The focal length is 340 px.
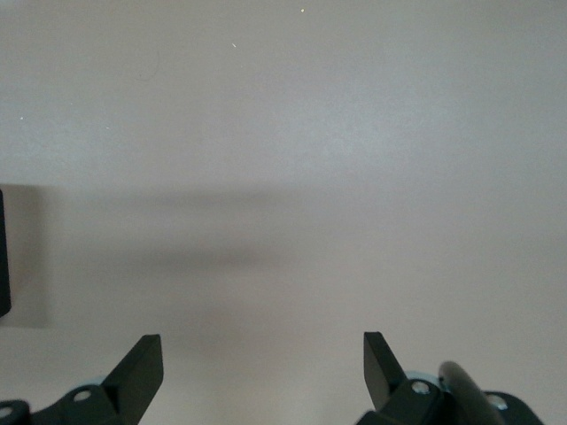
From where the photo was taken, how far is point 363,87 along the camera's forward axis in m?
0.526

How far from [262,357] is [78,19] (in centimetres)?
62.4

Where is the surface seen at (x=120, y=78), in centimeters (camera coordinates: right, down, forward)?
(-26.1, -21.3, 53.5)

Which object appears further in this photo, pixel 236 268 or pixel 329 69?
pixel 236 268

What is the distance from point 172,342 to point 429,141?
1.802ft

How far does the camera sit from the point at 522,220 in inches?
21.68

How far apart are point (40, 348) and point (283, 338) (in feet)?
1.441

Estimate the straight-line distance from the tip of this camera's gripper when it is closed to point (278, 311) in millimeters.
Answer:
436

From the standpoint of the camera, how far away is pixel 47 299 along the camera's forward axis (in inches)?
23.52

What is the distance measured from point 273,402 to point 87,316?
365 mm

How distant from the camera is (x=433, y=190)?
54.8 centimetres

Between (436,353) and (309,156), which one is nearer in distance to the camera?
(309,156)

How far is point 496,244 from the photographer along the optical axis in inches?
21.98

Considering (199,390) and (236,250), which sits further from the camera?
(199,390)

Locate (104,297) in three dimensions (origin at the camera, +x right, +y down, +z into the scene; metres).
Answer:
(-0.315, 0.147, 0.594)

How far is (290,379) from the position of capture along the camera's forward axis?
607 mm

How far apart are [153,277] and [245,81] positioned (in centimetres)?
35.8

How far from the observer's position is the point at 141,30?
52.3cm

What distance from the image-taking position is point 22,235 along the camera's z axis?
58.0 centimetres

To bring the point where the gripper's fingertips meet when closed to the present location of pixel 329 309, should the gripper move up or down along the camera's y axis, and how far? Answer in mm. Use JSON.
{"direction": "down", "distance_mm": 103}

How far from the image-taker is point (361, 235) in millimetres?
562

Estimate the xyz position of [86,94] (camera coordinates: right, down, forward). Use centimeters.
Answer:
(-31.7, -19.0, 54.0)

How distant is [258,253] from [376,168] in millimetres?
236

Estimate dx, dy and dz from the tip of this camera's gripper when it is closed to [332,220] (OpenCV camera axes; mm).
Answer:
(87, -48, 396)

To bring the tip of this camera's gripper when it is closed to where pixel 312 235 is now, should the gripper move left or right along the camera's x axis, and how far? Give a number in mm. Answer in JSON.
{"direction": "right", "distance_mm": 54}
